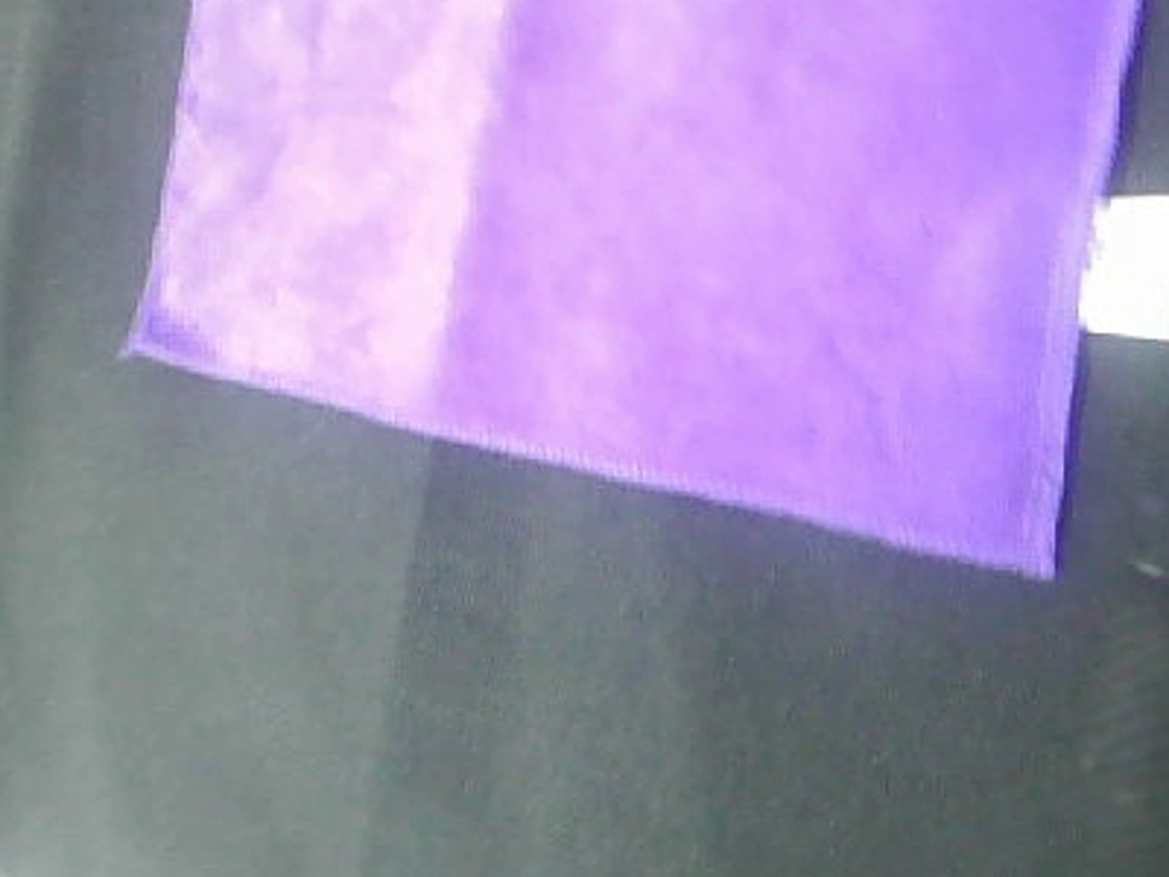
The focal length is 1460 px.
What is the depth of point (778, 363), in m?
0.323
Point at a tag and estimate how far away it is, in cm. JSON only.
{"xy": [1141, 235], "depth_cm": 27.2}
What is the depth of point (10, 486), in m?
0.539
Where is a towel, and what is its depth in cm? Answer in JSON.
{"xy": [664, 19], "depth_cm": 34.1}
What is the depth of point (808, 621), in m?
0.314
